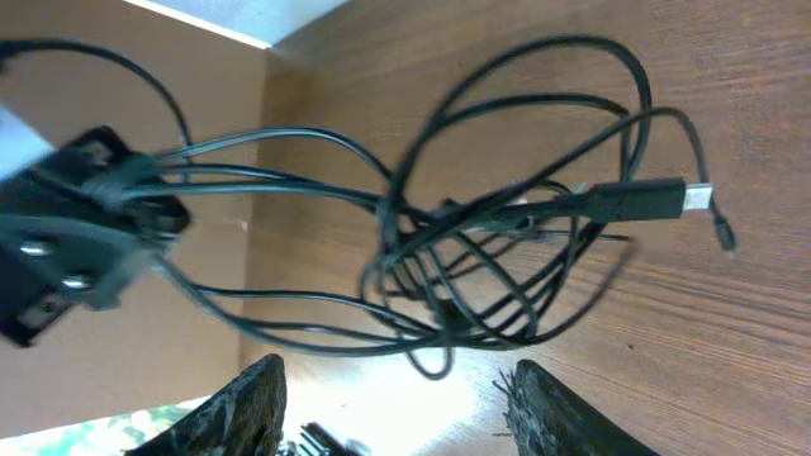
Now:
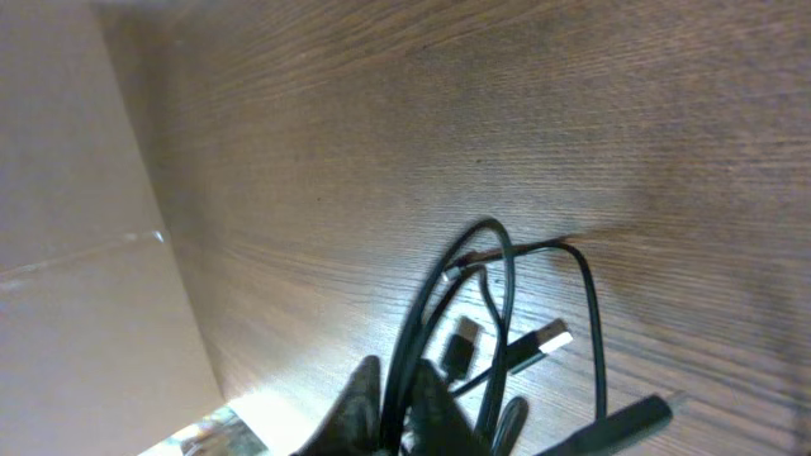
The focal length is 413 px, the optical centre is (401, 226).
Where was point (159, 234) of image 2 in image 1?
[245, 225]
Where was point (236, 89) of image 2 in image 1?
[389, 125]
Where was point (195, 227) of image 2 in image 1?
[291, 220]
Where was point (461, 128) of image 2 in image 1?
[549, 161]
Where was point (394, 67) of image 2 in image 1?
[517, 127]
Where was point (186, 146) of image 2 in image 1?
[317, 158]
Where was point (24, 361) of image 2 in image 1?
hidden
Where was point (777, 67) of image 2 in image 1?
[690, 147]
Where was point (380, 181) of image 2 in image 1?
[488, 187]
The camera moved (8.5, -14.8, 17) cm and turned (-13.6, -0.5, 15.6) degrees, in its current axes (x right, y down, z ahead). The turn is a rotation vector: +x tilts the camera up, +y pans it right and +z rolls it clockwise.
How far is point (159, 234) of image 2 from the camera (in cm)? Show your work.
Same point in image 1: (245, 225)
Lens distortion: small
Without the rotation = (245, 225) rotated by (13.6, 0.5, -15.6) degrees = (239, 169)
Parallax in x = 239 - 159 = 80 px
Pixels from centre = 239 - 401 = -162 px
Depth = (focal length · move right - pixels from centre · move ahead) / parallax = (413 · 8.5 - (-162) · 17) / 80 = (3510.5 - (-2754)) / 80 = 6264.5 / 80 = 78.3 cm
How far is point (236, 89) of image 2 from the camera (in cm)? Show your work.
Same point in image 1: (389, 125)
Lens distortion: small
Without the rotation = (389, 125) rotated by (13.6, 0.5, -15.6) degrees = (348, 21)
Parallax in x = 348 - 236 = 112 px
Pixels from centre = 348 - 401 = -53 px
Depth = (focal length · move right - pixels from centre · move ahead) / parallax = (413 · 8.5 - (-53) · 17) / 112 = (3510.5 - (-901)) / 112 = 4411.5 / 112 = 39.4 cm
